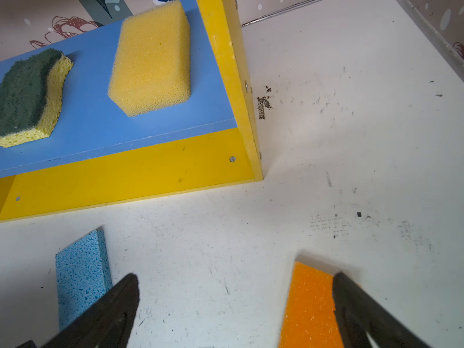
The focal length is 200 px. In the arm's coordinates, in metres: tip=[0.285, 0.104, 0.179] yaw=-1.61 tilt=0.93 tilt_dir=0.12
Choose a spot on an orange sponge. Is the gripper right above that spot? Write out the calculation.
Orange sponge: at (311, 301)
Going straight down, the gripper lands at: (265, 277)
Offset right in the picture ≈ 0.049 m
Offset up in the picture ≈ -0.021 m
Picture right, in the arm's axes = (cos(yaw), sin(yaw)) = (cos(-1.61), sin(-1.61)) = (-0.039, -0.999)
Picture up, in the arm's axes = (-sin(yaw), cos(yaw)) = (0.999, -0.039)
Move = offset right × picture right + offset up × picture up = 0.049 × (-0.039, -0.999) + (-0.021) × (0.999, -0.039) = (-0.023, -0.048) m
Target = tip + move = (0.285, 0.104) + (-0.023, -0.048) = (0.262, 0.056) m
Distance to move = √((-0.023)² + (-0.048)²) = 0.053 m
Lined up (within 0.02 m)? 0.053 ≥ 0.02, so no
